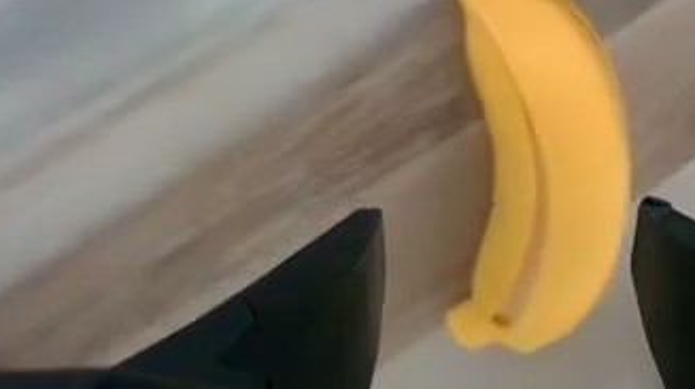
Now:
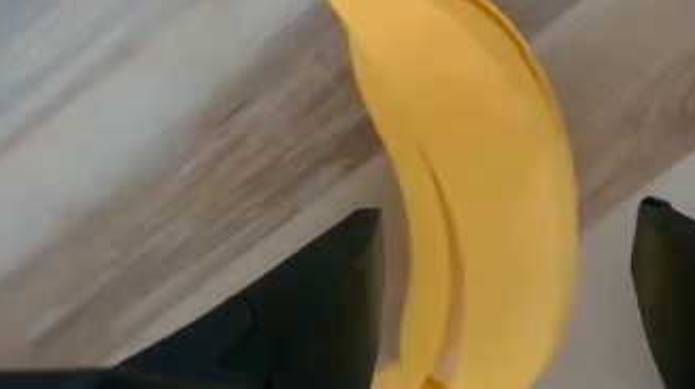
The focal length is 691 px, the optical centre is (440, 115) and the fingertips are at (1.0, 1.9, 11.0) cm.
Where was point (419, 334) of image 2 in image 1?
[493, 276]
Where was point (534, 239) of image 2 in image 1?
[604, 194]
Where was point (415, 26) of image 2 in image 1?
[529, 19]
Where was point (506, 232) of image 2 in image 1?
[585, 186]
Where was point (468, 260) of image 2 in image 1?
[553, 206]
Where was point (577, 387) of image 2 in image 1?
[600, 346]
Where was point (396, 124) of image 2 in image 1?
[505, 95]
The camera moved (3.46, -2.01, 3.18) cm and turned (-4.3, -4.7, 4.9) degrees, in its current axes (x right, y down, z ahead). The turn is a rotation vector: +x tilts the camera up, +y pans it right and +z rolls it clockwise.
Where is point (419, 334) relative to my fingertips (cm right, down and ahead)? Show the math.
Same point in image 1: (493, 276)
Lens distortion: small
Corrected for the turn = (493, 276) rotated by (4.3, 4.7, -4.9) degrees = (561, 216)
Parallax in x = 561 - 419 = 142 px
Pixels from centre = 561 - 440 = 121 px
Depth = (focal length · move right - pixels from centre · move ahead) / parallax = (691 · 3.46 - 121 · 3.18) / 142 = (2390.86 - 384.78) / 142 = 2006.08 / 142 = 14.1 cm
Right of the camera = (x - centre x) · depth / focal length = (419 - 440) · 14.1 / 691 = -0.4 cm
Down from the camera = (y - centre y) · depth / focal length = (334 - 115) · 14.1 / 691 = 4.5 cm
From the fingertips = (right, down, depth) - fingertips = (-0.4, 4.5, 14.1) - (1.0, 1.9, 11.0) = (-1.4, 2.6, 3.1) cm
Would closing now pinch that exact spot? no
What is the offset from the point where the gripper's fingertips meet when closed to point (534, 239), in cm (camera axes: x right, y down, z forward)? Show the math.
Same point in image 1: (604, 194)
Lens distortion: small
Corrected for the turn = (604, 194) rotated by (4.3, 4.7, -4.9) degrees = (668, 126)
Parallax in x = 668 - 534 = 134 px
Pixels from centre = 668 - 440 = 228 px
Depth = (focal length · move right - pixels from centre · move ahead) / parallax = (691 · 3.46 - 228 · 3.18) / 134 = (2390.86 - 725.04) / 134 = 1665.82 / 134 = 12.4 cm
Right of the camera = (x - centre x) · depth / focal length = (534 - 440) · 12.4 / 691 = 1.7 cm
Down from the camera = (y - centre y) · depth / focal length = (239 - 115) · 12.4 / 691 = 2.2 cm
From the fingertips = (right, down, depth) - fingertips = (1.7, 2.2, 12.4) - (1.0, 1.9, 11.0) = (0.7, 0.3, 1.4) cm
Would closing now pinch that exact spot? maybe
